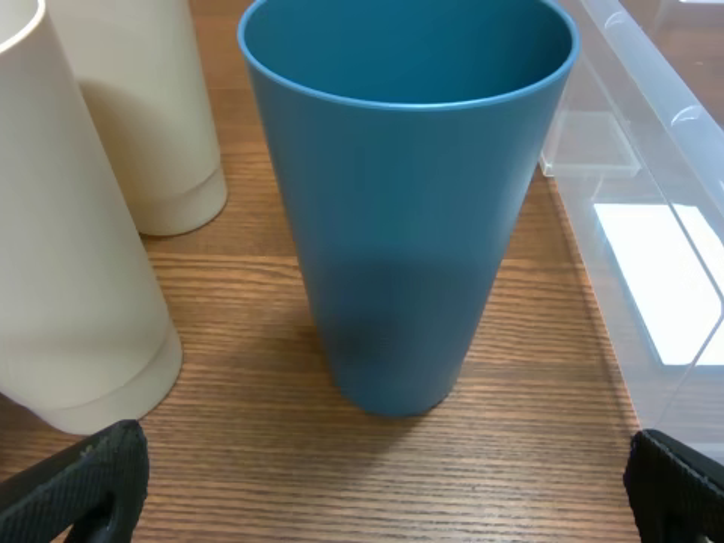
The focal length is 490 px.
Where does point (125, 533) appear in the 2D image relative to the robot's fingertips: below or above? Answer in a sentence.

Point (125, 533) appears below the robot's fingertips in the 2D image.

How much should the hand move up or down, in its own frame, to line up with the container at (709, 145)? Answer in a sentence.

The up/down move of the end effector in its own frame that lines it up with the container at (709, 145) is 0.04 metres up.

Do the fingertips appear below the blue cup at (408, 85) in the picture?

Yes.

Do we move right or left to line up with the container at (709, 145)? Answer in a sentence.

The container at (709, 145) is positioned to the gripper's right.

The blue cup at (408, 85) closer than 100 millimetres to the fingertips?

no

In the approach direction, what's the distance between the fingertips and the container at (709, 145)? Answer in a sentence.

The approach depth from the fingertips to the container at (709, 145) is about 0.09 metres.

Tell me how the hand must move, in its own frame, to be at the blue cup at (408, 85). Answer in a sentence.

The TCP reaches the blue cup at (408, 85) after a tool-frame translation of 0.01 metres right, 0.06 metres up and 0.12 metres forward.

